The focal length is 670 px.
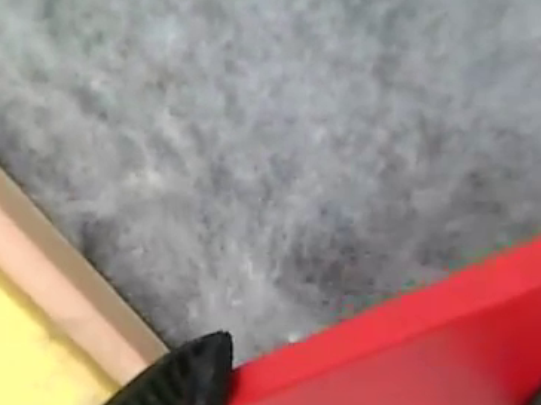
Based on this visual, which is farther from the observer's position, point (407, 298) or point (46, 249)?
point (46, 249)

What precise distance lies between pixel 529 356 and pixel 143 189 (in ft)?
0.26

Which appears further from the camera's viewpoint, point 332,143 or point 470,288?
point 332,143

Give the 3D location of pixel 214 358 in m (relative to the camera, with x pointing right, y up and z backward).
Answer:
(-0.010, -0.027, -0.116)

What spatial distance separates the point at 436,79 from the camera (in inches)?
4.67

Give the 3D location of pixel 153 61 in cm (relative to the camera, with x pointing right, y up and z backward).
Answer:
(-2.1, 2.5, -12.3)

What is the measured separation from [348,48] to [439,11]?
0.02 meters

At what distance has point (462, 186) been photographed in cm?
12.6

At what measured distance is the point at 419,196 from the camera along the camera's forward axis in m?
0.13

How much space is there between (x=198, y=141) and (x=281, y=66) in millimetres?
22

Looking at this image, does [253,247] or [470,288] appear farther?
[253,247]

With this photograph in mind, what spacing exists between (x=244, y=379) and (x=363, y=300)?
35mm

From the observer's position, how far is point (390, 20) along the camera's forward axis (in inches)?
4.53

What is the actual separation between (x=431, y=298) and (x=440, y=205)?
0.098ft

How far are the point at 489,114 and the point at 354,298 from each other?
4.7 cm

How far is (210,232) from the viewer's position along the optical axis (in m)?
0.14

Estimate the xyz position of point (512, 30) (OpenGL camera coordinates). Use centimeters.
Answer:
(4.1, 2.9, -11.3)

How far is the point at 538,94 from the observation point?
117 mm

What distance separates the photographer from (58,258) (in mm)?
139

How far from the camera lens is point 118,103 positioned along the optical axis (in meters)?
0.13

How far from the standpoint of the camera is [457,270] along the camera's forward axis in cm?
13.4
